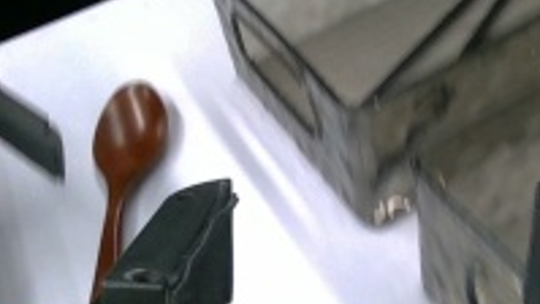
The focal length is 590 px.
1. camera distance: the surface at (245, 6) less than the surface at (454, 74)? (yes/no)
No.
2. camera distance: the surface at (139, 169) less than the surface at (446, 82)? (yes/no)
No.
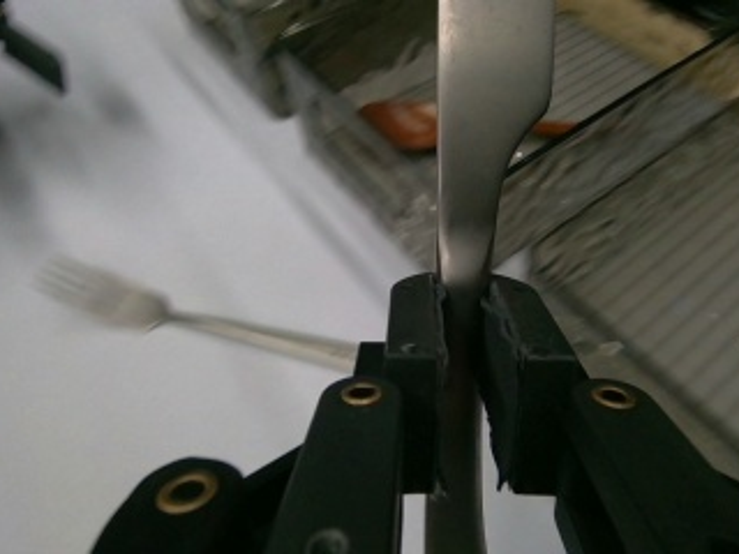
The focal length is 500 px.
3. camera distance: the surface at (24, 114) less than the surface at (705, 171)? (yes/no)
No.
4. camera distance: the surface at (530, 303) less than the surface at (620, 425)? (yes/no)
No.
